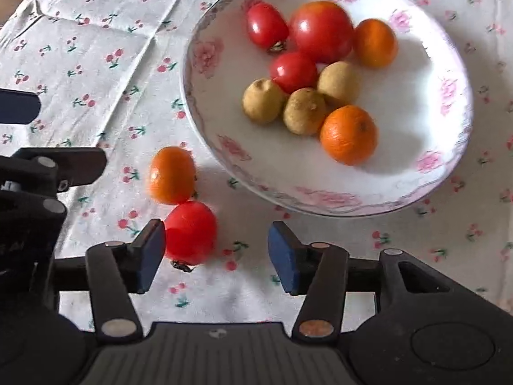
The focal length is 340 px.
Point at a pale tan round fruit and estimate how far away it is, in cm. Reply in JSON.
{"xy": [263, 99], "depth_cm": 18.9}
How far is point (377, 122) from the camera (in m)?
0.196
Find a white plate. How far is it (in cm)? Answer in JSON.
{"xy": [418, 100], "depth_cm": 19.4}
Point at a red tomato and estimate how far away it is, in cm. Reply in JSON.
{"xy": [321, 27], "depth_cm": 19.0}
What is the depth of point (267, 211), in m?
0.193
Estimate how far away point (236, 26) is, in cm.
22.4
